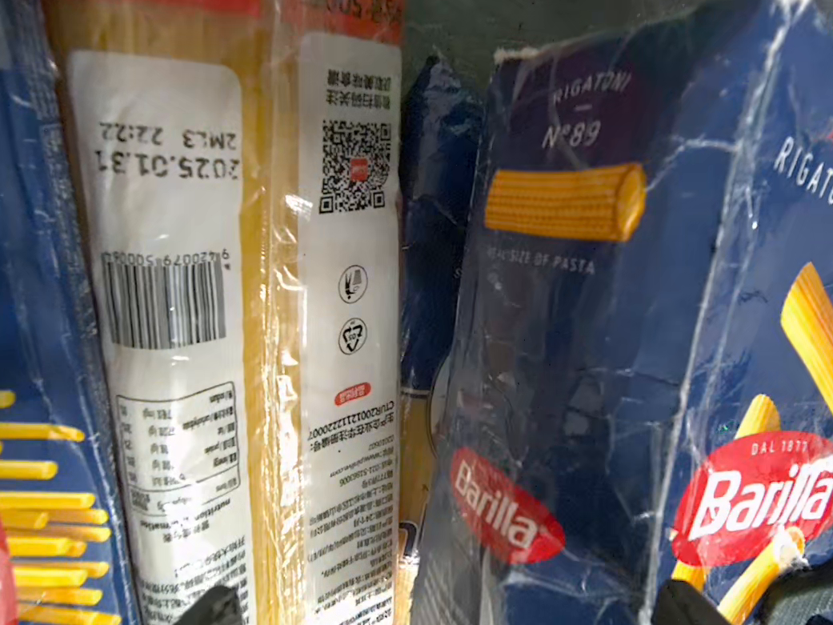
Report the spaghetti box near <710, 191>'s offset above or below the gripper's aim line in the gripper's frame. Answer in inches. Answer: 2.5 in up
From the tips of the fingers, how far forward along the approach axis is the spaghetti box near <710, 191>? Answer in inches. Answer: Approx. 1.1 in
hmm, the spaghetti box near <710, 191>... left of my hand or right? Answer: Right
